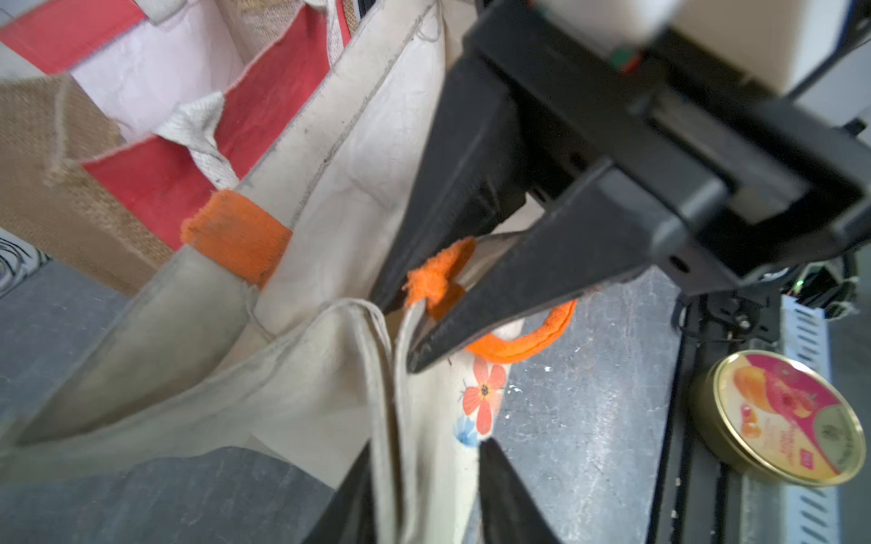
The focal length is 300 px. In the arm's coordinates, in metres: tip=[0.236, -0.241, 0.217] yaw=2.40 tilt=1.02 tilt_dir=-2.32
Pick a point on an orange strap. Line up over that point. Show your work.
Orange strap: pixel (431, 280)
Where the gripper would land: (431, 463)
Error right in the picture ~ 0.000 m
Error up in the picture ~ 0.043 m
Picture right, in the arm's axes = (cos(yaw), sin(yaw)) = (cos(2.40), sin(2.40)) = (-0.737, 0.675)
Picture up, in the arm's axes = (-sin(yaw), cos(yaw)) = (-0.675, -0.737)
Move = error right * picture right + error up * picture up = 0.000 * (-0.737, 0.675) + 0.043 * (-0.675, -0.737) = (-0.029, -0.032) m
New position = tip + move = (0.236, -0.241) + (-0.029, -0.032) = (0.207, -0.273) m
Distance to move = sqrt((-0.029)**2 + (-0.032)**2) = 0.043 m
Lined up before moving (within 0.02 m)? 0.043 >= 0.02, so no
